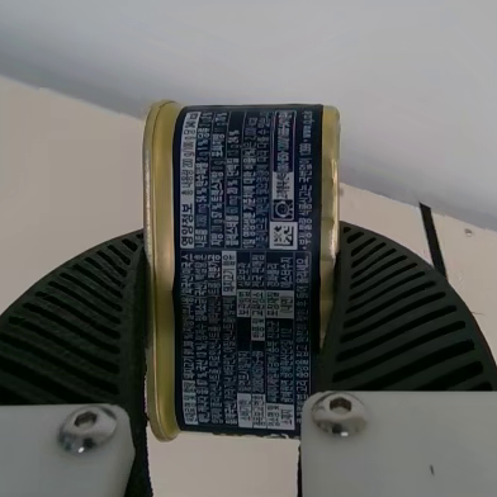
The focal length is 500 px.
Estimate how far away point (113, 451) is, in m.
0.062
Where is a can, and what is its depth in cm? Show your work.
Pixel: (245, 269)
Edge pixels: (241, 105), (241, 434)
Apparent size = 434 - 105 = 329 px
Physical size: about 7.8 cm
Depth = focal length * physical size / apparent size = 500 * 7.8 / 329 = 11.9 cm
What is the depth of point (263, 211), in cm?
11.3
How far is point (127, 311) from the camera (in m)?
0.097
